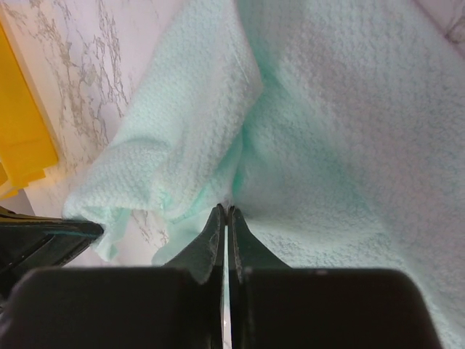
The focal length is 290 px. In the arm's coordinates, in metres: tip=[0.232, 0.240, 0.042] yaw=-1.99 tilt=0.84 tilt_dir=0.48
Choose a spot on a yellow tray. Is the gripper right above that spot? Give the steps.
Yellow tray: at (27, 152)
Going straight down, the gripper lands at: (245, 204)
Gap right in the picture: about -0.332 m
Gap up in the picture: about -0.030 m, after correcting for the viewing angle (in raw pixels, the point is above the landing spot)
Picture right, in the arm's axes = (cos(yaw), sin(yaw)) = (cos(-1.99), sin(-1.99)) = (-0.407, -0.913)
Picture up, in the arm's axes = (-sin(yaw), cos(yaw)) = (0.913, -0.407)
Move = gap right * picture right + gap up * picture up = -0.332 * (-0.407, -0.913) + (-0.030) * (0.913, -0.407) = (0.108, 0.315) m
New position = tip + move = (0.232, 0.240) + (0.108, 0.315) = (0.340, 0.555) m
Length of the move = sqrt(0.108^2 + 0.315^2) = 0.333 m
Lined up (within 0.02 m)? 0.333 >= 0.02, so no
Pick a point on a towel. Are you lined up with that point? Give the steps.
Towel: at (312, 114)
Going straight down, the gripper lands at: (245, 204)
Gap right in the picture: about 0.033 m
Gap up in the picture: about 0.054 m
Picture right, in the arm's axes = (cos(yaw), sin(yaw)) = (cos(-1.99), sin(-1.99)) = (-0.407, -0.913)
Picture up, in the arm's axes = (-sin(yaw), cos(yaw)) = (0.913, -0.407)
Move = gap right * picture right + gap up * picture up = 0.033 * (-0.407, -0.913) + 0.054 * (0.913, -0.407) = (0.036, -0.052) m
New position = tip + move = (0.232, 0.240) + (0.036, -0.052) = (0.268, 0.188) m
Length of the move = sqrt(0.036^2 + (-0.052)^2) = 0.063 m
Lined up (within 0.02 m)? 0.063 >= 0.02, so no
